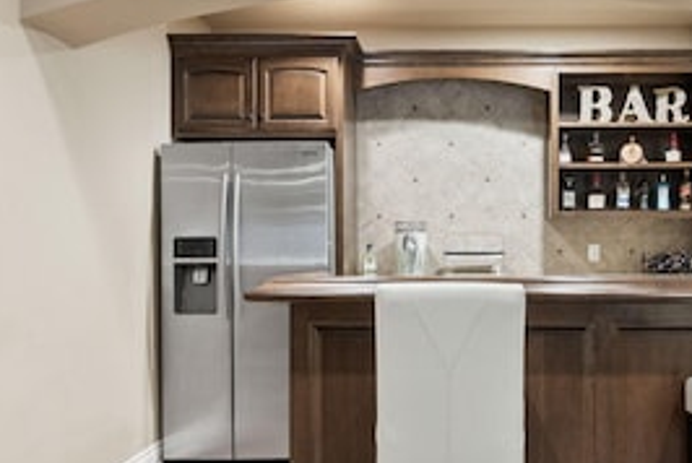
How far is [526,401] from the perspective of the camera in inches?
102

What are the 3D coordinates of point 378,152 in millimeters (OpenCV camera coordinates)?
(239, -534, 5316)

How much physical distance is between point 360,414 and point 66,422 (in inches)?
58.3

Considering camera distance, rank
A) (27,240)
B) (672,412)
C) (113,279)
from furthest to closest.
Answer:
(113,279)
(27,240)
(672,412)

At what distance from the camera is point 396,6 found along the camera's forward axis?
4.77m

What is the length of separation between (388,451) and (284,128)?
2.80 m

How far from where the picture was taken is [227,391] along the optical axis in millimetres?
4399

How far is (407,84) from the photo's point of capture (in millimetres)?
5335

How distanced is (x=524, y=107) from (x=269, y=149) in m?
1.86

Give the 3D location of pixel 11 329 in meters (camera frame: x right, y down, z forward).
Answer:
(-1.21, 0.36, 3.06)

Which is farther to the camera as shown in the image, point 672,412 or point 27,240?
point 27,240

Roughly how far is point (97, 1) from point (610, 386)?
2350 millimetres

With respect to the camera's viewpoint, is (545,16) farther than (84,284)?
Yes

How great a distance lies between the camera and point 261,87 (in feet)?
15.3

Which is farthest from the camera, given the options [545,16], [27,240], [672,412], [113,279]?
[545,16]

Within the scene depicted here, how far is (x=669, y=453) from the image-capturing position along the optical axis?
2516mm

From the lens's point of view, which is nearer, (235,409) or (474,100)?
(235,409)

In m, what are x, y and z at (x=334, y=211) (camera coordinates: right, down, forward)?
(-0.05, -0.11, 4.43)

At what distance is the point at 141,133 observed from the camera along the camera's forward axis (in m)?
4.35

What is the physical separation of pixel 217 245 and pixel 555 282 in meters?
2.44

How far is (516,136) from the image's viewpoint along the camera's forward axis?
521 cm

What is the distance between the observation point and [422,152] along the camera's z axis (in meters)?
5.27

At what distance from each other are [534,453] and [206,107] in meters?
2.96
